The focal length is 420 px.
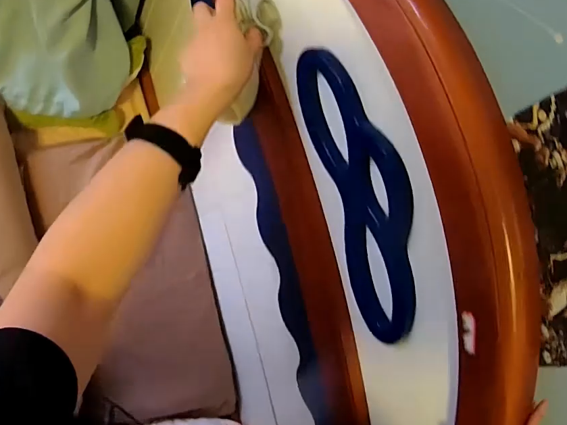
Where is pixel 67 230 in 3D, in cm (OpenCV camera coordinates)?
(-15.2, 1.6, 26.9)

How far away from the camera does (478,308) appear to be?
28.0 cm

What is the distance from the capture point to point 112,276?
0.29 metres

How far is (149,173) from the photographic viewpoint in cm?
31.5

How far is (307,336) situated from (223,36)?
36.6 cm

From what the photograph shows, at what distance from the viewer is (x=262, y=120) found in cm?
48.6

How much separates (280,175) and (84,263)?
0.27 metres

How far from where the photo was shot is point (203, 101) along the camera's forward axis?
1.199ft

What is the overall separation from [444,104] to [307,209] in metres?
0.23

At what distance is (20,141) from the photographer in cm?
72.6

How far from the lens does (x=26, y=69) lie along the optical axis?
24.65 inches

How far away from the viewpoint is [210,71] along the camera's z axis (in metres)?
0.38

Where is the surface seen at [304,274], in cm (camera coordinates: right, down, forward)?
(2.6, 7.2, 48.6)

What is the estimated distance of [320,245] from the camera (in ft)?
1.51

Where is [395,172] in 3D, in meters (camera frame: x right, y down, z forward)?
(0.097, -0.031, 0.348)
